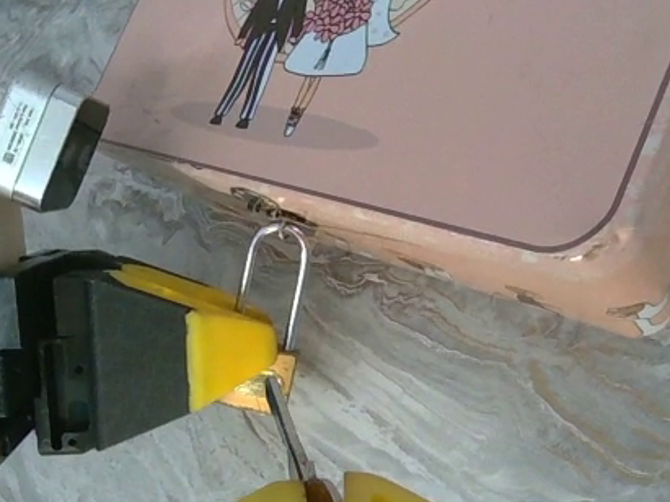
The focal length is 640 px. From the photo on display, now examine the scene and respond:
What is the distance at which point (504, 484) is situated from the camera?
21.7 cm

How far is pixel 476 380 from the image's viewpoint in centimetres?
23.5

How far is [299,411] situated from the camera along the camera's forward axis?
10.77 inches

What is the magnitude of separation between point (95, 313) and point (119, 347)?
0.014 m

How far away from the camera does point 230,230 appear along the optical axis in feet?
1.105

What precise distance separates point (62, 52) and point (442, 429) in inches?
17.98

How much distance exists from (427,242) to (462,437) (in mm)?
95

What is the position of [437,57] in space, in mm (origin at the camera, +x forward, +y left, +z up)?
(185, -29, 55)

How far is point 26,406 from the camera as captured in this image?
0.212 meters

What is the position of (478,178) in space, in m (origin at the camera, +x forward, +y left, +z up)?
(0.164, -0.036, 0.018)

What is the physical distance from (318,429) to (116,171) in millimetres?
242

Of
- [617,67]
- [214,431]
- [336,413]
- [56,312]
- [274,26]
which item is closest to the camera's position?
[617,67]

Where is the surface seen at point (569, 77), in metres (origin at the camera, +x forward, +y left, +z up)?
(0.159, -0.057, 0.042)

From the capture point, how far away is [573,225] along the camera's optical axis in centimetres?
14.6

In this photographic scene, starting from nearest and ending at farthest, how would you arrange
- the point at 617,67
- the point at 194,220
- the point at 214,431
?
the point at 617,67 → the point at 214,431 → the point at 194,220

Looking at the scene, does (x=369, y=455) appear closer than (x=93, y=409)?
No

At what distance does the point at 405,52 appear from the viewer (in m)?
0.192

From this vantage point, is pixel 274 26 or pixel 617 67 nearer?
pixel 617 67

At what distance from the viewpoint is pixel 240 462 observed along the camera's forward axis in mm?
282

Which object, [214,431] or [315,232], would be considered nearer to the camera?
[315,232]

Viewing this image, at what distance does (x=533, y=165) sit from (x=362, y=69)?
68 millimetres

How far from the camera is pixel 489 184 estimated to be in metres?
0.161

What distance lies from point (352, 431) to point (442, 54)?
5.90 inches
